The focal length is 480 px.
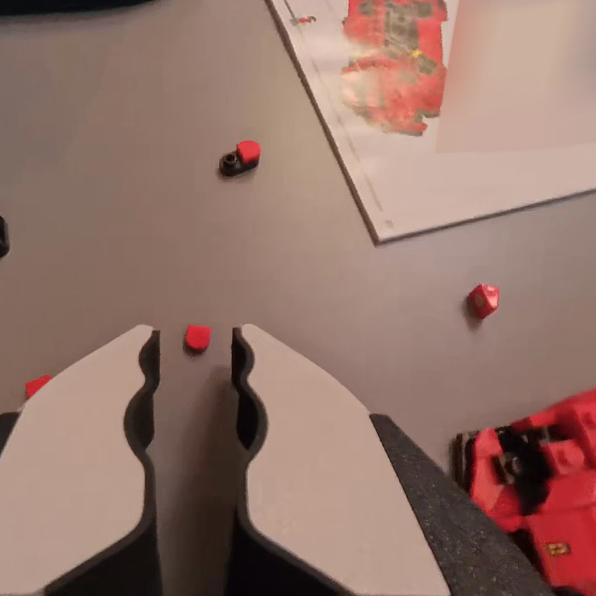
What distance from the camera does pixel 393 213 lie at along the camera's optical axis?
0.186m

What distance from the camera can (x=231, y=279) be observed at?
165 millimetres

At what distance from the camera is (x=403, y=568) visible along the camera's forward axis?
0.067 m

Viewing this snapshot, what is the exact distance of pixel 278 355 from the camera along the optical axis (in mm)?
113

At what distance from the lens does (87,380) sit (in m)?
0.095

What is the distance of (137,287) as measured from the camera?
158 millimetres

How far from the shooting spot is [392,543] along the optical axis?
7.0 centimetres

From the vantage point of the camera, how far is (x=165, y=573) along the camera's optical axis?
0.120m

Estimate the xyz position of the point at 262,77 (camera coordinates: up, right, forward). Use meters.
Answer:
(0.087, -0.018, 0.209)

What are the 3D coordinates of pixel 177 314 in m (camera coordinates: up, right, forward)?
(-0.006, -0.041, 0.156)

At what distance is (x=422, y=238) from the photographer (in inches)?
7.28

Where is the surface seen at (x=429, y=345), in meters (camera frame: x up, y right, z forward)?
(-0.017, 0.040, 0.167)
